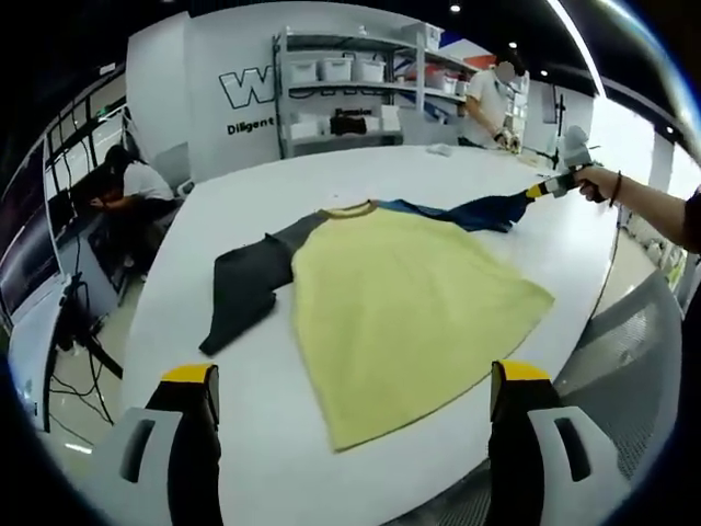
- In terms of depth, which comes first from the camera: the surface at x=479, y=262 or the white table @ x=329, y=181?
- It looks like the surface at x=479, y=262 is nearer.
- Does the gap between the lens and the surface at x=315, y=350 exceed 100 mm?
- yes
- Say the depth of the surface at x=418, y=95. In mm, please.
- Depth: 2025 mm.
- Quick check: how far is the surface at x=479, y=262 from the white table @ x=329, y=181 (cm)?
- Around 50.6 cm.
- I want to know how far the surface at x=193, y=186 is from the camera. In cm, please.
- 152.2 cm, roughly.
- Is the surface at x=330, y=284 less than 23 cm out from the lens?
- no
